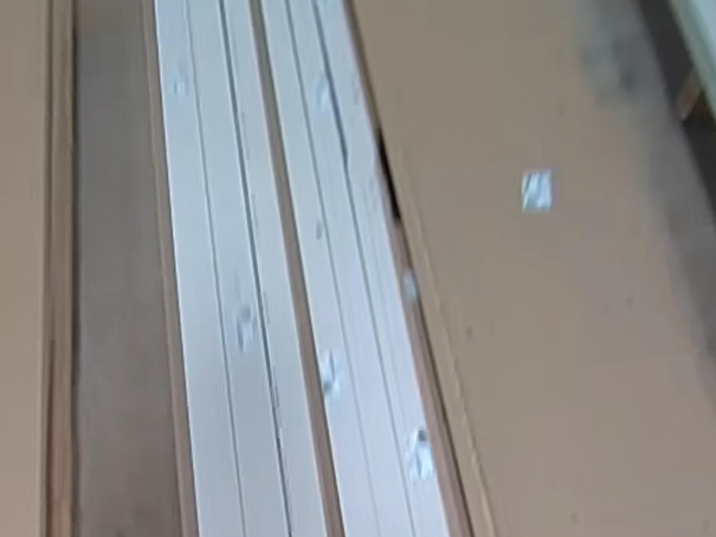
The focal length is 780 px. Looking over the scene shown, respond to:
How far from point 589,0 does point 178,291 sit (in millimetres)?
1144

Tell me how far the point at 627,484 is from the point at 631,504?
2.5 centimetres

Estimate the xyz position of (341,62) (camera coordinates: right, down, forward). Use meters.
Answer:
(-0.019, -0.315, 1.306)

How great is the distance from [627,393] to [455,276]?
0.290 metres

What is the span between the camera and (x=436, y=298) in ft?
3.561

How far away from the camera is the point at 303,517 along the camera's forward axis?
3.009 ft

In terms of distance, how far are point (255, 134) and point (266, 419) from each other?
0.463 metres

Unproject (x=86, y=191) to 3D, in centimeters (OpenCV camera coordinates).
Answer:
(-49.0, -12.9, 153.6)

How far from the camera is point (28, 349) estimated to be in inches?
44.50

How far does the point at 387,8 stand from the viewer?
4.464 ft

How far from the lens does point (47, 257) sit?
122.4 cm

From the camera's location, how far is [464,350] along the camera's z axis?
103.4 centimetres

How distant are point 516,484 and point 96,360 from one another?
744mm

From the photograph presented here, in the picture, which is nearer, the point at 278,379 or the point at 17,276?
the point at 278,379

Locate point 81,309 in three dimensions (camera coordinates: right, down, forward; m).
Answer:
(-0.455, 0.078, 1.361)

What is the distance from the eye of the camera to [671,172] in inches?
53.89

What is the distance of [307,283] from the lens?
1093mm

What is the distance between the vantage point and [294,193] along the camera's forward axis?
1175mm

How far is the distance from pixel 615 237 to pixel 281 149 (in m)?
0.510
